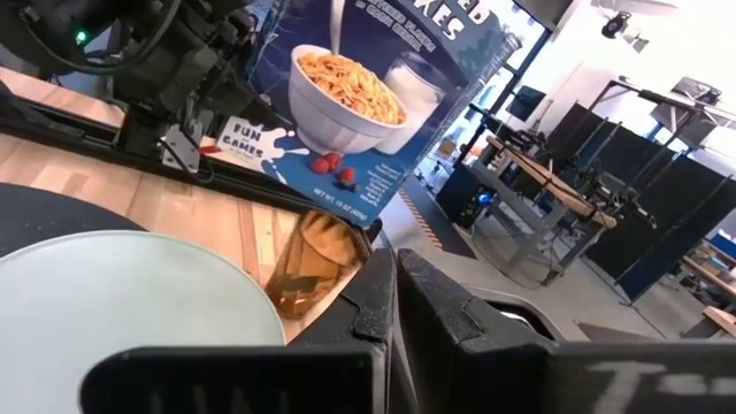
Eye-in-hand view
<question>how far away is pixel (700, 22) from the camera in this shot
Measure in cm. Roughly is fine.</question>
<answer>375 cm</answer>
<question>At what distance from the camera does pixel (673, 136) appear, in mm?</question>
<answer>3510 mm</answer>
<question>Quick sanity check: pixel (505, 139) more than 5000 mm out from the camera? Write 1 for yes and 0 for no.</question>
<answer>0</answer>
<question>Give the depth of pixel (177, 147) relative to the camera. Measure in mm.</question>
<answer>562 mm</answer>
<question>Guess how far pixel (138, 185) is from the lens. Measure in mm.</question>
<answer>517 mm</answer>
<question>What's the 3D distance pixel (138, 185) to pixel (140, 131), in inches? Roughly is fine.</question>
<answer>3 in</answer>
